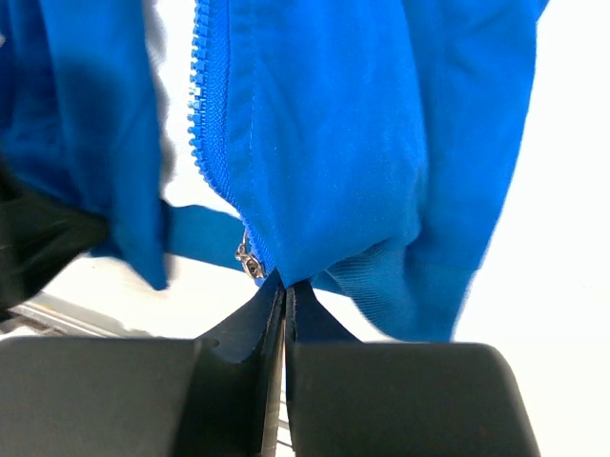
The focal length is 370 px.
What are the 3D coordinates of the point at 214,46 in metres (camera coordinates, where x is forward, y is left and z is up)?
(0.182, 0.045, 0.093)

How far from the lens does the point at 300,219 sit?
0.143m

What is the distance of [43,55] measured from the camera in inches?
9.10

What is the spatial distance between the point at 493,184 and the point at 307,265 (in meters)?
0.103

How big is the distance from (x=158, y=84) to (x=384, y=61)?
0.143 meters

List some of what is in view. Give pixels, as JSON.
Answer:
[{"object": "zipper", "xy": [205, 114]}]

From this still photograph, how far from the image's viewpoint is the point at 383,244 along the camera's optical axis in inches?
6.08

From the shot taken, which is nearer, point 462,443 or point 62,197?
point 462,443

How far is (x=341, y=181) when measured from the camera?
152mm

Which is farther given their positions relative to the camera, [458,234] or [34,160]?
[34,160]

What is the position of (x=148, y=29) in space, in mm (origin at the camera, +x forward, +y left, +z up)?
(218, 93, 121)

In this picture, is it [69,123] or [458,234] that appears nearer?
[458,234]

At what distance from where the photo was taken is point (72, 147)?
24.1 centimetres

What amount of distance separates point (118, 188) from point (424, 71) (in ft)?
0.653

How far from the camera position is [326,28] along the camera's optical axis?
0.158 metres

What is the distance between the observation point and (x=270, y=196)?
148mm

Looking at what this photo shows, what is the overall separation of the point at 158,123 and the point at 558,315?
25.5 cm

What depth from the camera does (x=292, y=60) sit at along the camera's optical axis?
16.3cm
